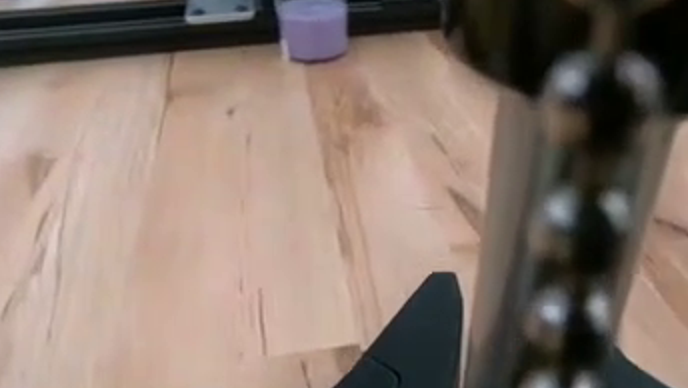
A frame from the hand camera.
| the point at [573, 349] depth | 5.4 cm |
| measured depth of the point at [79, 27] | 45.5 cm |
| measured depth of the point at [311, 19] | 40.9 cm |
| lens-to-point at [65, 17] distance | 45.9 cm |
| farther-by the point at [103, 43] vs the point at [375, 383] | 37.4 cm |
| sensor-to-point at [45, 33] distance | 44.6 cm |
